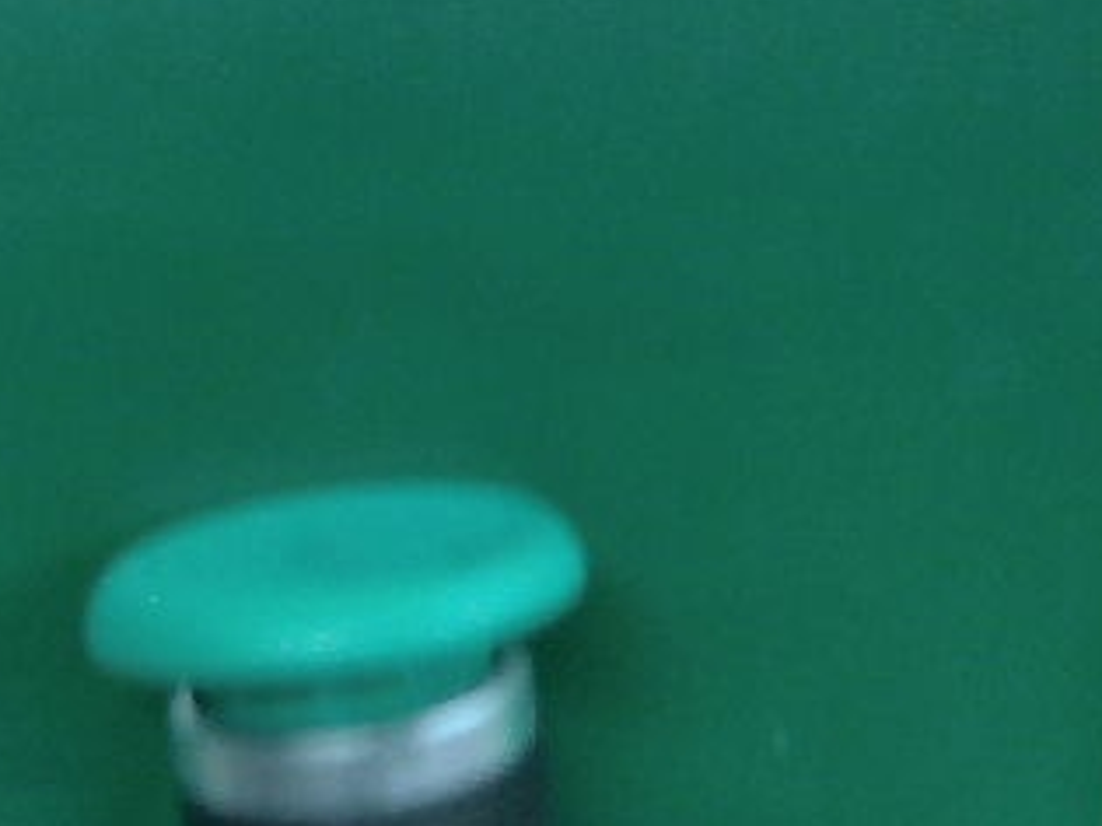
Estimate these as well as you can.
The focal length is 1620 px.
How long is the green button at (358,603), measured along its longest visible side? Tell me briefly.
Looks like 4.1 centimeters.

